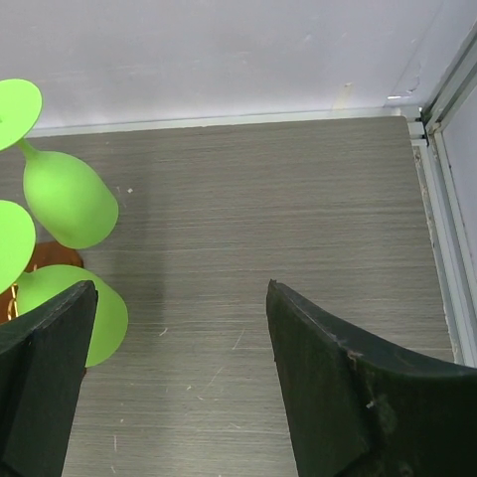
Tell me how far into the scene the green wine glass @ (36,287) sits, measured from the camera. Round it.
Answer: approx. 12 in
